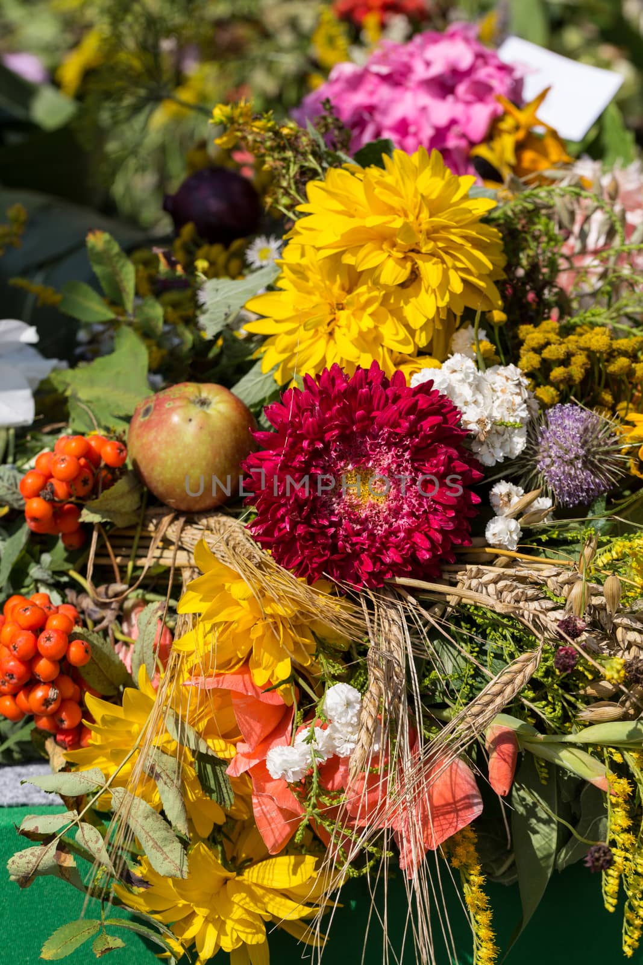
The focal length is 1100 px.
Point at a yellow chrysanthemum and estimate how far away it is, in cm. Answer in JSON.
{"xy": [409, 239], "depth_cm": 47.1}
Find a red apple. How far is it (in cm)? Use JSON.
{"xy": [191, 445], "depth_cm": 49.1}
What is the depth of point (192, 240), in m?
0.664
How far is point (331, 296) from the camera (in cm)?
49.4
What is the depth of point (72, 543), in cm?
51.9
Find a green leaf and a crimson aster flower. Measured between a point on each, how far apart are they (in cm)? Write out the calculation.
Green leaf: at (534, 833), depth ≈ 44.5 cm
Crimson aster flower: at (361, 477), depth ≈ 45.8 cm
Offset across the image ≈ 15.9 cm
Depth offset = 45.8 − 44.5 = 1.3 cm
Distance = √(offset across the image² + depth offset²) = √(15.9² + 1.3²) = 16.0 cm
